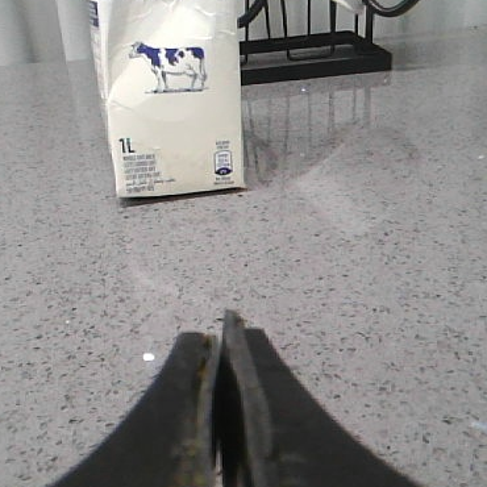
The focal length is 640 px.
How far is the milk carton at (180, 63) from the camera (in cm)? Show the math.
Physical size ≈ 7.3 cm
Edges: (96, 68), (238, 61)
Size in the image = √((238 - 96)² + (68 - 61)²) = 142 px
Distance from the camera = focal length · physical size / size in the image = 640 · 7.3 / 142 = 32.9 cm
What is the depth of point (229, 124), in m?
0.35
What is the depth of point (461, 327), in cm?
24.3
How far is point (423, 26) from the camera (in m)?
0.76
